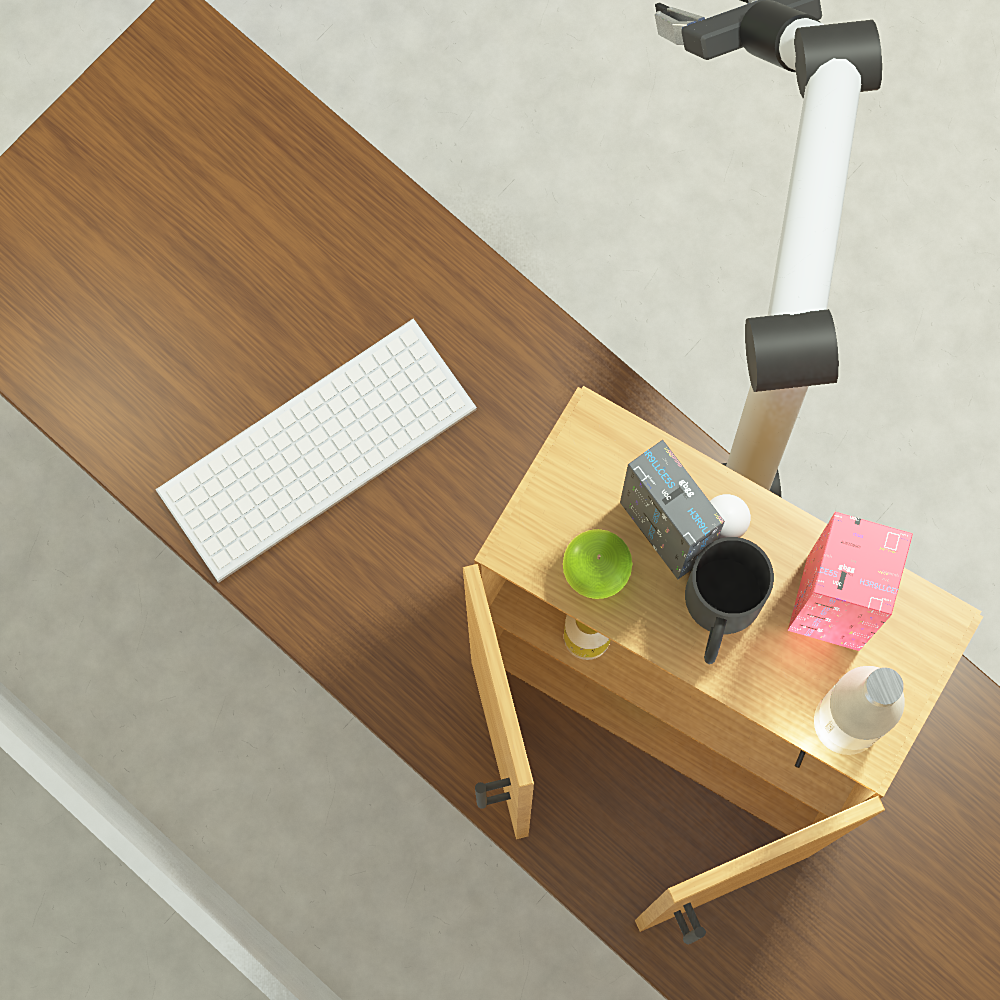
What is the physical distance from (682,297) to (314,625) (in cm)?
119.2

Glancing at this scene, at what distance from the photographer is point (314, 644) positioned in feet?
9.450

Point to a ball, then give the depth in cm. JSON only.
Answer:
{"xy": [732, 515], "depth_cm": 226.3}

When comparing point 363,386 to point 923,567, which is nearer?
point 363,386

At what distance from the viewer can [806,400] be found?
383.8 cm

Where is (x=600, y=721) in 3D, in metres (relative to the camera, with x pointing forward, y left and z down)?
(2.854, -0.113, 0.250)

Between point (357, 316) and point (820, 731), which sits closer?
point (820, 731)

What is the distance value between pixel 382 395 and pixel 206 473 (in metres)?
0.221

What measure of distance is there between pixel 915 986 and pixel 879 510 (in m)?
1.137

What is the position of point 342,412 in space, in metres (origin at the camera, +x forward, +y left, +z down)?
(2.920, 0.182, -0.101)

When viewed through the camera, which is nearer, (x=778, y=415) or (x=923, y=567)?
(x=778, y=415)

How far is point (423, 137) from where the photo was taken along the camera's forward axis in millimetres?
3928

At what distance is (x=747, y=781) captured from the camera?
9.315ft

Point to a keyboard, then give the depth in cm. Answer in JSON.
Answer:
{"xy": [316, 450], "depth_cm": 291.0}

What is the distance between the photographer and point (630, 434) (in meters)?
2.322

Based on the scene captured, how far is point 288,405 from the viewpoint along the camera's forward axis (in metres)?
2.925

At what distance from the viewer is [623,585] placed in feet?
7.411

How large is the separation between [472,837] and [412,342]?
102.3 cm

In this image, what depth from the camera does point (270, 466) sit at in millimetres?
2910
